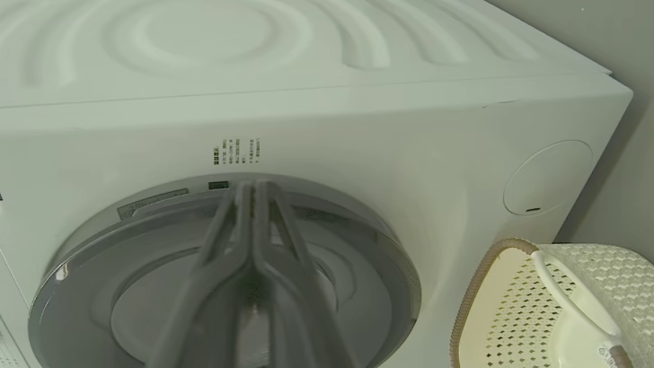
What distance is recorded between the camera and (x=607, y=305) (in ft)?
1.53

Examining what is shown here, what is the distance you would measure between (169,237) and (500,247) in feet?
1.24

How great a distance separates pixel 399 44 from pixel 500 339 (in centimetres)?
44.2

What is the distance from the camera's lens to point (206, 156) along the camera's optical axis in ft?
1.34

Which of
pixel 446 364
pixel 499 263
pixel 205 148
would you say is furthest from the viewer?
pixel 446 364

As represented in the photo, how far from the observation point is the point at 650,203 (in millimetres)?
537

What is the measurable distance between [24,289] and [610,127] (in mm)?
673

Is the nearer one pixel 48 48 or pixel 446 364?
pixel 48 48

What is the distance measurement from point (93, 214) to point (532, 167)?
47.6 cm

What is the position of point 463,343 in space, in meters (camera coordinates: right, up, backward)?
(0.188, -0.224, -0.691)

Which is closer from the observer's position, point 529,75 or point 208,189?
point 208,189

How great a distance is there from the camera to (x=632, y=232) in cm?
56.3

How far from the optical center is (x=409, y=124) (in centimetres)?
44.7

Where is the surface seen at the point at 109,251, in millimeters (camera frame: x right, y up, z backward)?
(-205, -66, -403)

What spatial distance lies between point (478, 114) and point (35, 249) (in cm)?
47.2

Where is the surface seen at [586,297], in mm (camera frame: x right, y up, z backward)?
(242, -106, -469)

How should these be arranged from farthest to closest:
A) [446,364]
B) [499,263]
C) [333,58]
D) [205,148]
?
[446,364] → [499,263] → [333,58] → [205,148]

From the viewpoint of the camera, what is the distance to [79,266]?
402mm

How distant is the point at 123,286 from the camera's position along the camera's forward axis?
456 millimetres

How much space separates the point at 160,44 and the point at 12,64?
0.540 feet

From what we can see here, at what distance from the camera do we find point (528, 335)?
69.4cm

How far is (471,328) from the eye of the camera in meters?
0.68
